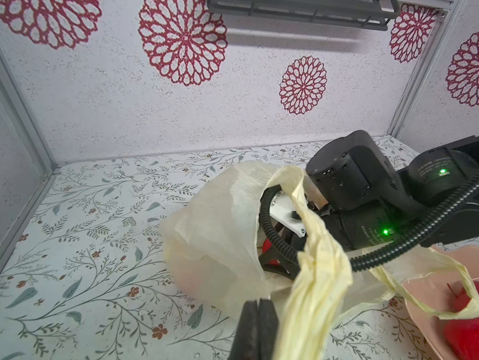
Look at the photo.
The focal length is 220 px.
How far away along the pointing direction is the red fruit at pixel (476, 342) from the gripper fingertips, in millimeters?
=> 100 millimeters
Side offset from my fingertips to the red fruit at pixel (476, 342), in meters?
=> right by 0.268 meters
